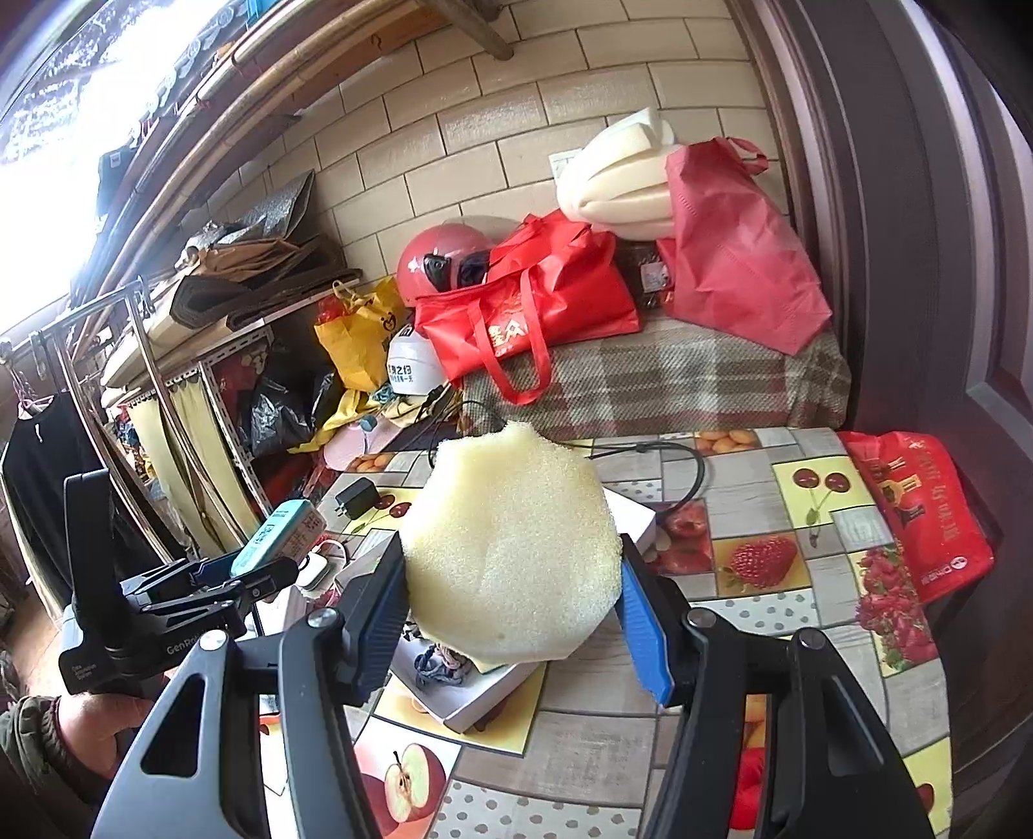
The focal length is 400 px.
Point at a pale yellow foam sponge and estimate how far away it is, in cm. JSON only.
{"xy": [511, 543], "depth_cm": 10.8}
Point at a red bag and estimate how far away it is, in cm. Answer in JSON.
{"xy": [744, 275], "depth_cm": 49.2}
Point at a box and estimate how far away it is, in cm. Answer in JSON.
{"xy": [439, 697], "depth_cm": 31.4}
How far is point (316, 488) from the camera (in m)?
1.034
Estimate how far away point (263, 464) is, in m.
1.087
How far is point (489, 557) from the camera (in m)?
0.106
